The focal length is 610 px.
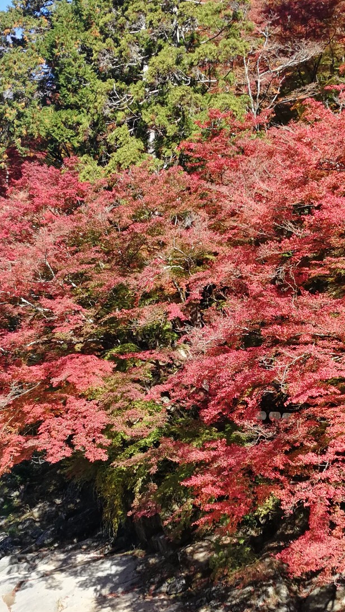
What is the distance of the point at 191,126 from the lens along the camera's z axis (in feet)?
68.8

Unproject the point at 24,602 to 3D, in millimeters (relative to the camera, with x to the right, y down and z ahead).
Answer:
(-4240, 8490, 17111)

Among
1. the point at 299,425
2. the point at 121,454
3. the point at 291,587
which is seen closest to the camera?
the point at 299,425

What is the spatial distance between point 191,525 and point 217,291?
648 cm

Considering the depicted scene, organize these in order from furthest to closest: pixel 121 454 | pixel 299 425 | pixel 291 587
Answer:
pixel 121 454 > pixel 291 587 > pixel 299 425

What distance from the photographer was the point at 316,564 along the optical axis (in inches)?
376

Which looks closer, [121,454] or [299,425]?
[299,425]

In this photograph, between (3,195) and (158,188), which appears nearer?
(158,188)

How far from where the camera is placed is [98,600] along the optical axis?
653 inches

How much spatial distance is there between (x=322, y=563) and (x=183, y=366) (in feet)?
21.3

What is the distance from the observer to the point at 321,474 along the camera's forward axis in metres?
10.1

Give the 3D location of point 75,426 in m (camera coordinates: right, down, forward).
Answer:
(-2.36, 2.99, 15.00)

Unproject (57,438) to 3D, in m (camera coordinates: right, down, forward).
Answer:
(-2.78, 3.25, 14.87)

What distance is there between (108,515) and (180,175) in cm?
1051

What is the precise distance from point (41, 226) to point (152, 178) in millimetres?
4152

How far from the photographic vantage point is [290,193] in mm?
11861

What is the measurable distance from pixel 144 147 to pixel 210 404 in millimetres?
12807

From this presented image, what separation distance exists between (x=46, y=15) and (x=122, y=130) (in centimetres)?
1329

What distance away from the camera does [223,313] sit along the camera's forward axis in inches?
577

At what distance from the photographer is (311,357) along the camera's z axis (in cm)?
1039

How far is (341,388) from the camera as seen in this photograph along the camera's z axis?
34.9ft

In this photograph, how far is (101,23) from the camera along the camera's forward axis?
23853mm

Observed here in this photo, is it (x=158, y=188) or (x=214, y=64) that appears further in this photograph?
(x=214, y=64)
